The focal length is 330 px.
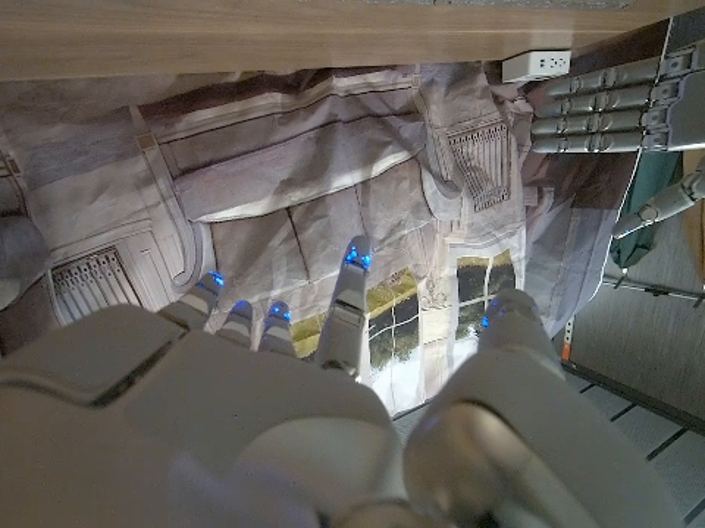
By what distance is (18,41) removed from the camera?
316 mm

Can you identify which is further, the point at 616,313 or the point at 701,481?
the point at 616,313

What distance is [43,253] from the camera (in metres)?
0.441

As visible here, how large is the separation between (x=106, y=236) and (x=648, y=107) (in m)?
0.683

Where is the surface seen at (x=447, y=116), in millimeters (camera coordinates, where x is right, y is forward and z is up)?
(217, 820, 321)

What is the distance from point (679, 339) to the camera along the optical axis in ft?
6.857

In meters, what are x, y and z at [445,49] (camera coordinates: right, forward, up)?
(0.172, 0.665, 0.378)

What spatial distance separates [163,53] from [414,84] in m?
0.527

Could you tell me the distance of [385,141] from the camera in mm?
733

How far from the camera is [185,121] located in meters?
0.514

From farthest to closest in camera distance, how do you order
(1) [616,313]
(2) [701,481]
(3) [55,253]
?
(1) [616,313] > (2) [701,481] > (3) [55,253]

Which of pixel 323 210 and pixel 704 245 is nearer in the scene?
pixel 323 210

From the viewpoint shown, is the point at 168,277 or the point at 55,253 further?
the point at 168,277

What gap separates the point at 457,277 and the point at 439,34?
547mm

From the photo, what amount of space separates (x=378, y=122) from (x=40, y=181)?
1.998 feet

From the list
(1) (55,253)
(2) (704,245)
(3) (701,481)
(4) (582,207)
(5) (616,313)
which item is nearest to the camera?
(1) (55,253)

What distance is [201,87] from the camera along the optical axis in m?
0.531

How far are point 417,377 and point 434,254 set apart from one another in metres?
0.328

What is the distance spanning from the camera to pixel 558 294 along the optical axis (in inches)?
44.71

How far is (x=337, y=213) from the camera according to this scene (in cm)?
66.9

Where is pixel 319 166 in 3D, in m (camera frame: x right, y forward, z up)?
(-0.069, 0.653, 0.178)

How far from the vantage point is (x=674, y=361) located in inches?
83.32

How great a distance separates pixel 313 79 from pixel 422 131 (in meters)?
0.264
